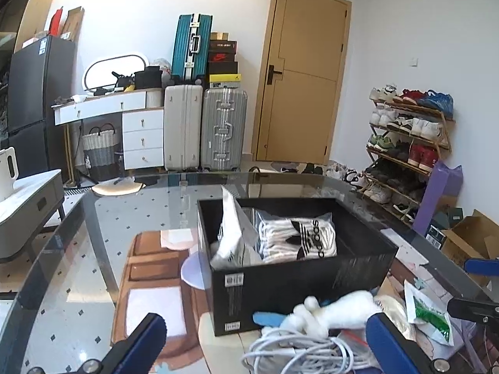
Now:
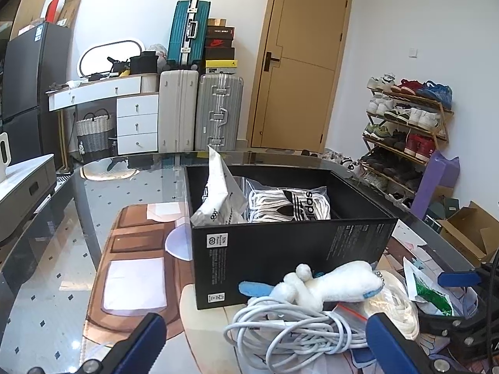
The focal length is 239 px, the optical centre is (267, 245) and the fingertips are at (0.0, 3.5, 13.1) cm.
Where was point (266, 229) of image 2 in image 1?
[277, 267]
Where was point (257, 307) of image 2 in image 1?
[271, 338]
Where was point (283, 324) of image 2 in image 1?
[294, 352]
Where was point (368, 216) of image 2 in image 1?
[370, 248]
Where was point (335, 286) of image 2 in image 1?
[340, 315]
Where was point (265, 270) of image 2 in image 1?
[276, 300]
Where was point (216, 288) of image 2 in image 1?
[233, 318]
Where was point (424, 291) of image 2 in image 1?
[423, 313]
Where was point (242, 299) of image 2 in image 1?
[256, 327]
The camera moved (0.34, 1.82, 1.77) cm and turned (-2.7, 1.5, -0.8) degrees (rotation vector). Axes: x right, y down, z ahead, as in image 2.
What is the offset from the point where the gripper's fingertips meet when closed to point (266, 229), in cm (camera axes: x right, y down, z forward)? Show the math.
Same point in image 1: (277, 267)
Lens distortion: small
Corrected for the turn = (277, 267) rotated by (2.7, -1.5, 0.8) degrees = (270, 256)
Parallax in y = 256 - 229 = 27 px
Pixels from centre = 256 - 245 = 11 px
Depth = (focal length * move down - pixels from centre * move ahead) / parallax = (239 * 1.82 - 11 * 1.77) / 27 = (434.98 - 19.47) / 27 = 415.51 / 27 = 15.4 cm
Right of the camera = (x - centre x) * depth / focal length = (266 - 267) * 15.4 / 239 = -0.1 cm
Down from the camera = (y - centre y) * depth / focal length = (229 - 245) * 15.4 / 239 = -1.0 cm
Offset = (right, down, depth) - fingertips = (-0.1, -1.0, 15.4) - (0.0, 3.5, 13.1) = (-0.1, -4.5, 2.3) cm
Would closing now pinch that exact spot? no
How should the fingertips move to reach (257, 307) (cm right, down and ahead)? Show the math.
Same point in image 1: (271, 338)
Lens distortion: too large to triangulate
Depth ≈ 13.5 cm
Right of the camera = (x - centre x) * depth / focal length = (257 - 267) * 13.5 / 239 = -0.6 cm
Down from the camera = (y - centre y) * depth / focal length = (307 - 245) * 13.5 / 239 = 3.5 cm
Offset = (right, down, depth) - fingertips = (-0.6, 3.5, 13.5) - (0.0, 3.5, 13.1) = (-0.6, 0.0, 0.4) cm
Would closing now pinch that exact spot? yes
